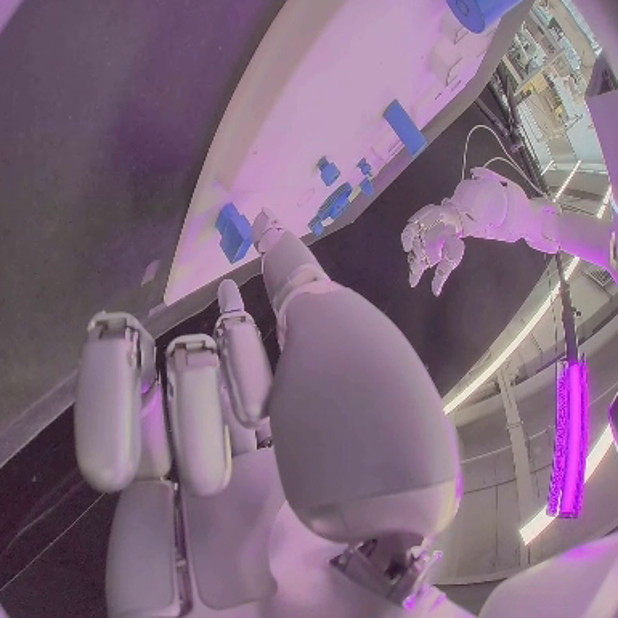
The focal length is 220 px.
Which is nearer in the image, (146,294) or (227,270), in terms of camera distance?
(146,294)

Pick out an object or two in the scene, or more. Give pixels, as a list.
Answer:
- similar strip (570, 439)

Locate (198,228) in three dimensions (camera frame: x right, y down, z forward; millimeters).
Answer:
(-68, -40, 119)

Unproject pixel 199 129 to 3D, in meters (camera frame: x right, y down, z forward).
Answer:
(-0.043, -0.060, 0.070)

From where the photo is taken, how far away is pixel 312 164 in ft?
0.46

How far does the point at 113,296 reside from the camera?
94mm

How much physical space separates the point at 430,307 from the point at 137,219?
4.358ft

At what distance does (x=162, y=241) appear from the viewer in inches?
4.14

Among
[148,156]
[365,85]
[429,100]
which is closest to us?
[148,156]

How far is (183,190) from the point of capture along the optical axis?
3.55 inches

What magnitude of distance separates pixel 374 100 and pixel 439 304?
48.85 inches

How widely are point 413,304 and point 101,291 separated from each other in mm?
1288

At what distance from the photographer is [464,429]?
7.710ft

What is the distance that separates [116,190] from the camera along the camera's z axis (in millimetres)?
57

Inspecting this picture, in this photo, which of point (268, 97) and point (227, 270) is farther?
point (227, 270)

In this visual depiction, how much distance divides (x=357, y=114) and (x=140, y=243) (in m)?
0.14

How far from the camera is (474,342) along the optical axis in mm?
1152

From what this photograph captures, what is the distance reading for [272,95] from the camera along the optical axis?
6.7cm
